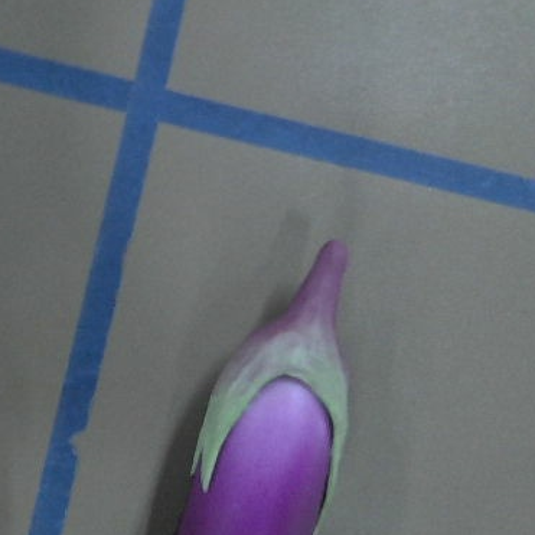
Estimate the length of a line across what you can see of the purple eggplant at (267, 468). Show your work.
Actual size ≈ 3.9 cm
Edge pixels: (197, 449), (332, 487)
Size in pixels = √((332 − 197)² + (487 − 449)²) = 140 px
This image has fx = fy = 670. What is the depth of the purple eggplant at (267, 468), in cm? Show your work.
Depth = focal length × actual size / size in pixels = 670 × 3.9 / 140 = 18.7 cm
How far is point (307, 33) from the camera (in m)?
0.21
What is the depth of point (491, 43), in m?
0.21
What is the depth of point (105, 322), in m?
0.20
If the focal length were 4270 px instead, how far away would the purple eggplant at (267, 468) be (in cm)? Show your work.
Depth = focal length × actual size / size in pixels = 4270 × 3.9 / 140 = 119.0 cm
